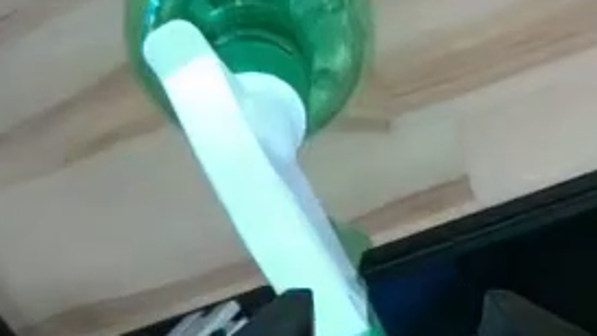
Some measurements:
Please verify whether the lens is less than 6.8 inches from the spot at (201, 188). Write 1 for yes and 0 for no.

0

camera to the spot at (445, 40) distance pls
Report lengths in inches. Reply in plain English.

Close to 11.5 inches.

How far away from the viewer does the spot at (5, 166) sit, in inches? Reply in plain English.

Looks like 12.3 inches.

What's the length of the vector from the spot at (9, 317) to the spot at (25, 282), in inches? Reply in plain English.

Estimated: 0.9 inches.

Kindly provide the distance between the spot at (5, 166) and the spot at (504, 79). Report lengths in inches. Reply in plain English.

About 8.6 inches, straight-line.

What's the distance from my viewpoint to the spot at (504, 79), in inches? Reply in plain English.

Somewhere near 11.9 inches.

